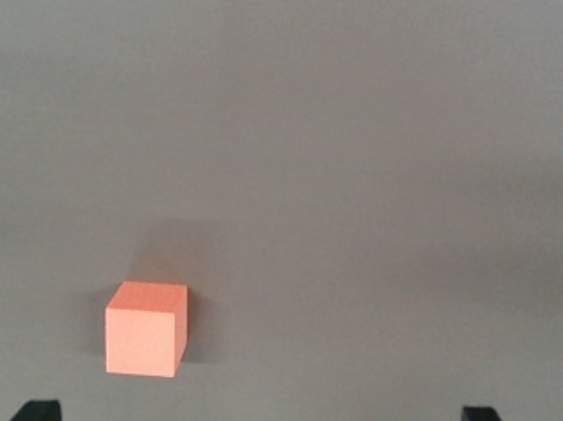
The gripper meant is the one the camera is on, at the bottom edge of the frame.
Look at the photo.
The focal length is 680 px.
How far is the orange block at x=145, y=313 from the end of the gripper fingers (centimeters)? 44.6 cm
